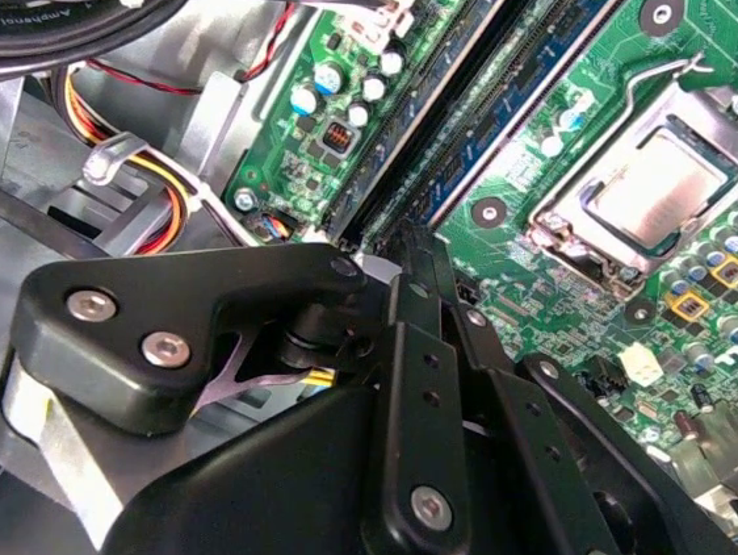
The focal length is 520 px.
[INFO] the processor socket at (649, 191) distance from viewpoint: 16.6 centimeters.
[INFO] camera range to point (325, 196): 18.2 centimeters.
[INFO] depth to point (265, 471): 6.7 centimeters.
